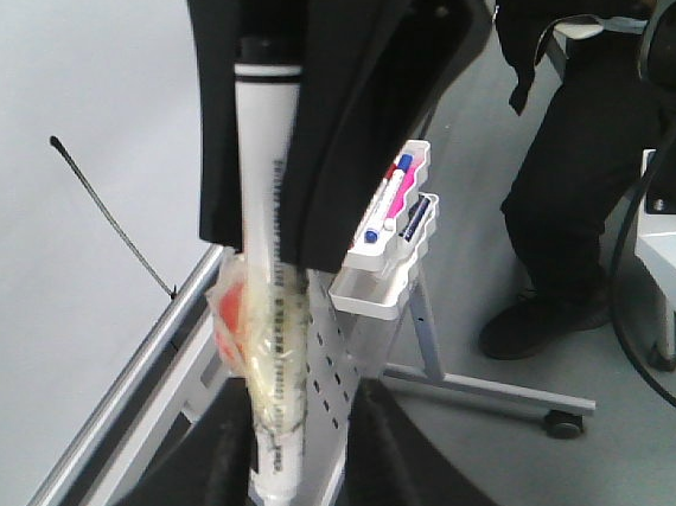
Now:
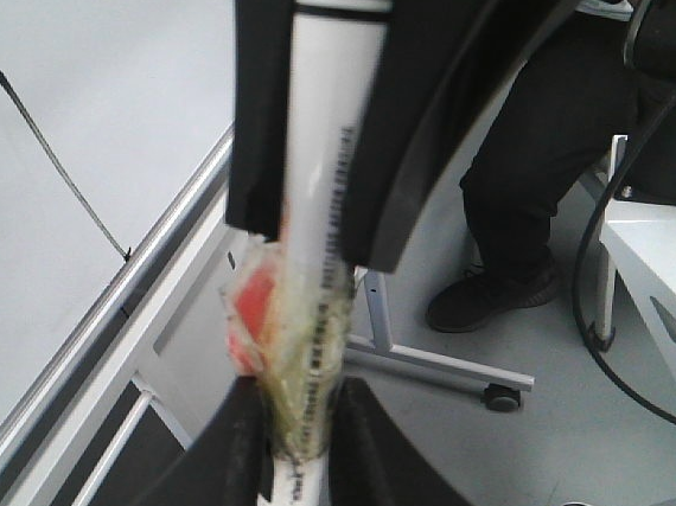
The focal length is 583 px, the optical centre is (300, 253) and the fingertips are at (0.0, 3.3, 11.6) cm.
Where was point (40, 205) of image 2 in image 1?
[94, 252]
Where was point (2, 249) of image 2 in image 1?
[62, 292]
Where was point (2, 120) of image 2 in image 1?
[60, 179]
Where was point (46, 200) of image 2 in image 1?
[99, 247]
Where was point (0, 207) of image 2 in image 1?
[60, 255]
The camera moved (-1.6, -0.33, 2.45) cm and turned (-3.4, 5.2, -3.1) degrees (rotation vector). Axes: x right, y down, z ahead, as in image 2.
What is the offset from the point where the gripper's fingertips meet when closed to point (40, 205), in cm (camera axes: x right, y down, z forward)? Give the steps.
Same point in image 1: (94, 252)
Lens distortion: small
Corrected for the turn = (94, 252) rotated by (3.4, -5.2, 3.1) degrees = (33, 204)
Shift in x = 33 - 40 = -7 px, too small to triangulate
Estimated depth: about 33.1 cm
Right of the camera: about -14.6 cm
Down from the camera: about -2.7 cm
Offset = (right, down, depth) - fingertips = (-14.6, -2.7, 33.1) - (0.0, 3.3, 11.6) = (-14.6, -6.0, 21.5) cm
Would the fingertips close on that exact spot? no
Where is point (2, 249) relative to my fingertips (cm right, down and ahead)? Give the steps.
Same point in image 1: (62, 292)
Lens distortion: small
Corrected for the turn = (62, 292) rotated by (3.4, -5.2, 3.1) degrees = (-3, 243)
Shift in y = 243 - 249 = -6 px, too small to triangulate
Estimated depth: about 31.4 cm
Right of the camera: about -15.9 cm
Down from the camera: about -0.2 cm
Offset = (right, down, depth) - fingertips = (-15.9, -0.2, 31.4) - (0.0, 3.3, 11.6) = (-15.9, -3.5, 19.8) cm
Would the fingertips close on that exact spot? no
